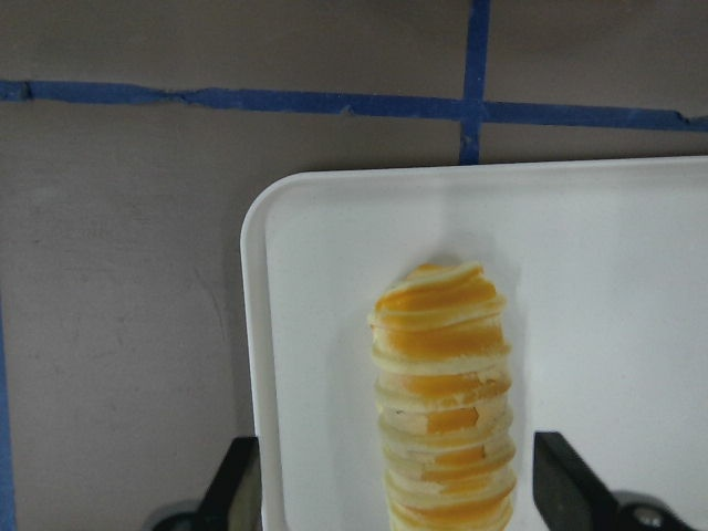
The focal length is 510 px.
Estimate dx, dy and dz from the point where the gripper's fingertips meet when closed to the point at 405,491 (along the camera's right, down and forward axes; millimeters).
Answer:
(12, 51, 86)

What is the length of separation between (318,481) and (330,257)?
0.123 m

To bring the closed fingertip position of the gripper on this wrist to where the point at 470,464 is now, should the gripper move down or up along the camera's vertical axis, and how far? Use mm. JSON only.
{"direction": "down", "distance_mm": 34}

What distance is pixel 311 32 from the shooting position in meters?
0.244

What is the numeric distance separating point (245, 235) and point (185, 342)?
0.223 ft

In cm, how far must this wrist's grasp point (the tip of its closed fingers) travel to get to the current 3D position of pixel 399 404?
7.7

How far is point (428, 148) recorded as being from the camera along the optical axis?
25.5 cm

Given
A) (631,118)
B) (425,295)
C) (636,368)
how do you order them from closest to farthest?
(425,295), (631,118), (636,368)

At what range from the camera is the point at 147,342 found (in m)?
0.265

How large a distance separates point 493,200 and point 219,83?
0.146 m

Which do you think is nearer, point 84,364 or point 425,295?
point 425,295

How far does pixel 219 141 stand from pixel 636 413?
263mm

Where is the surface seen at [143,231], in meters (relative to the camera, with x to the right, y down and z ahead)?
(-0.106, -0.017, 0.256)

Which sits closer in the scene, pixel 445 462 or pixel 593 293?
pixel 445 462

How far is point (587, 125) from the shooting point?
257mm

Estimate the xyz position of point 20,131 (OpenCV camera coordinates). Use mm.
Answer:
(-161, -65, 246)

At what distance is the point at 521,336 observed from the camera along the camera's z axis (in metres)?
0.272

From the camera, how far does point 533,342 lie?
27.2 cm

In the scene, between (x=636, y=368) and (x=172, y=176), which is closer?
(x=172, y=176)

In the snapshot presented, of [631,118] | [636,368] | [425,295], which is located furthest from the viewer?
[636,368]

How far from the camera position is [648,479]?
0.288 m

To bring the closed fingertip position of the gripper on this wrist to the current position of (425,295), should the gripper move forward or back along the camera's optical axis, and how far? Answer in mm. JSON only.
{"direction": "forward", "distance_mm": 74}

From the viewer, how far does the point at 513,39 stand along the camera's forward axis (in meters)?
0.248

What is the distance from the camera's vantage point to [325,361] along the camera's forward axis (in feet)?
0.883

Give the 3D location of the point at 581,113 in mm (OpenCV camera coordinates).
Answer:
(112, -76, 255)

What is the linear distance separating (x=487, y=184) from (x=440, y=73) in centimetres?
5.8

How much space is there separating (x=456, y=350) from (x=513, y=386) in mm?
65
